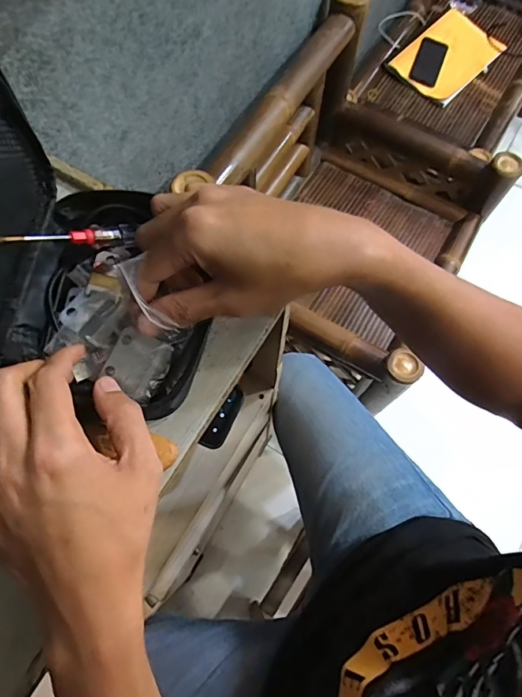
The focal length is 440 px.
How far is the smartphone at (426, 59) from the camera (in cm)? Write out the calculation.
Edge pixels: (436, 41), (420, 84)
True size across the view: about 12.6 cm
Size in the image = sqrt((436 - 420)^2 + (84 - 41)^2) = 46 px
Depth = focal length * true size / size in the image = 440 * 12.6 / 46 = 120.5 cm
